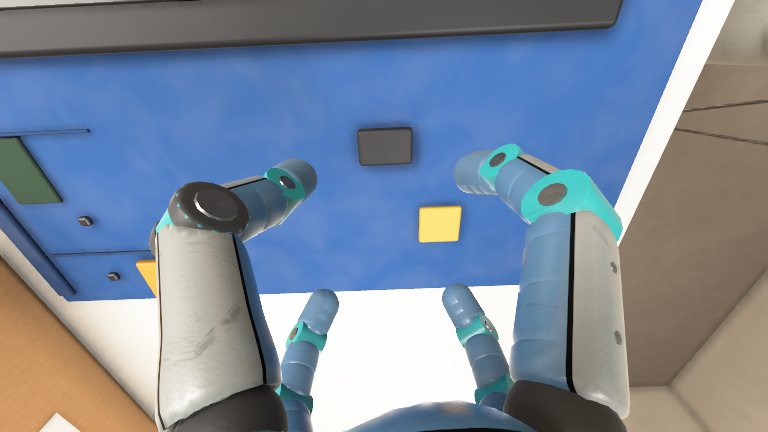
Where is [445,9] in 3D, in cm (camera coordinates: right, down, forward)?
(4.0, -13.4, 18.3)

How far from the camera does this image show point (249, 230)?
0.226 ft

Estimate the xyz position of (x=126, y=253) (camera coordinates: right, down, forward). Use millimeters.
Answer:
(-265, 39, 289)

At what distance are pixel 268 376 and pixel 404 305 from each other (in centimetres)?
31.5

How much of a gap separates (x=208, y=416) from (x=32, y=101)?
1.076 ft

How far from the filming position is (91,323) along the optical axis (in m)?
0.356

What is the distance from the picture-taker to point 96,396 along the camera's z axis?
385 millimetres

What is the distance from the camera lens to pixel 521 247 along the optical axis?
0.294 metres

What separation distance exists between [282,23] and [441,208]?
18.8 cm

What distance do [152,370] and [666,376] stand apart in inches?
102.15

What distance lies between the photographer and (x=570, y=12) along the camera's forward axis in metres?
0.184

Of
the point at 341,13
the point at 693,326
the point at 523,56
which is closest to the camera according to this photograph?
the point at 341,13

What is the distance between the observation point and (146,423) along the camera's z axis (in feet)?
1.512

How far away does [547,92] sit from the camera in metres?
0.218

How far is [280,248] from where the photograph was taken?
11.48 inches

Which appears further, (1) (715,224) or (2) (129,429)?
(1) (715,224)

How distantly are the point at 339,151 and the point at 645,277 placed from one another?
170.2 centimetres

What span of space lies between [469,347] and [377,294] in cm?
22.2

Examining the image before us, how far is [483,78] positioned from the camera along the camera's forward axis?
21.3cm

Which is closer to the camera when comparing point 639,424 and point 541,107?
point 541,107

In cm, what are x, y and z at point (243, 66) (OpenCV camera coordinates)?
(-10.4, -11.0, 20.7)

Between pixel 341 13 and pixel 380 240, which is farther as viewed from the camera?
pixel 380 240

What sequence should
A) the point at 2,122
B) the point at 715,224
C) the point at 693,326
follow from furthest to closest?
1. the point at 693,326
2. the point at 715,224
3. the point at 2,122
